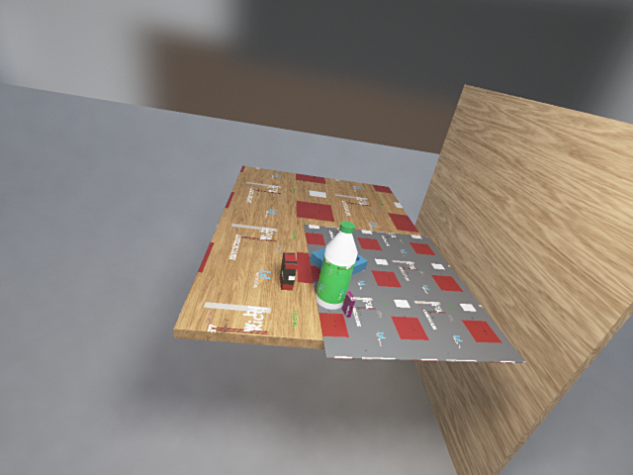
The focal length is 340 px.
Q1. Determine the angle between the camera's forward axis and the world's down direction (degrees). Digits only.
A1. 61

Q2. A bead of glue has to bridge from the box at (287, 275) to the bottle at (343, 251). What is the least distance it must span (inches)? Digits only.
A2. 2.1

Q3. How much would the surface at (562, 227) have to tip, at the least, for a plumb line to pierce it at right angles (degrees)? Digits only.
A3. 90

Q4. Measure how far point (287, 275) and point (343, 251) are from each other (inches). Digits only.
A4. 6.0

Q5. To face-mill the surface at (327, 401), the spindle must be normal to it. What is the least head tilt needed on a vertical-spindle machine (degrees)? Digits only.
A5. 0

